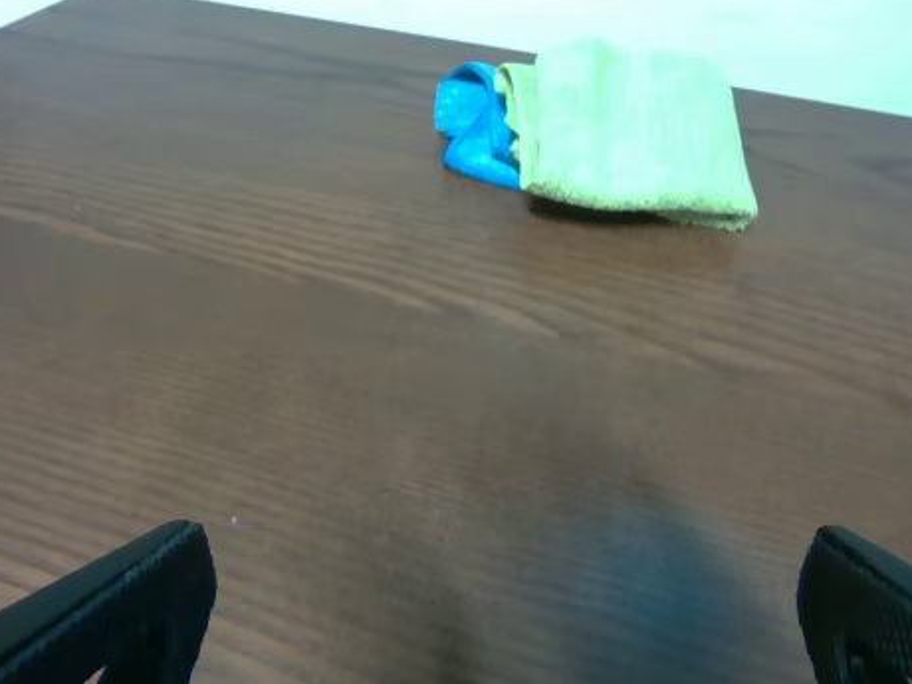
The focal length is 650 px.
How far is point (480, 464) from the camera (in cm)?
26.9
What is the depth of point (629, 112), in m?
0.385
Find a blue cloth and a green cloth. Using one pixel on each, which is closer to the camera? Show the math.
Blue cloth: pixel (466, 102), depth ≈ 42.7 cm
Green cloth: pixel (621, 117), depth ≈ 38.2 cm
Comparison: 38.2 < 42.7
Closer to the camera: green cloth
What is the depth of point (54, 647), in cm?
6.4
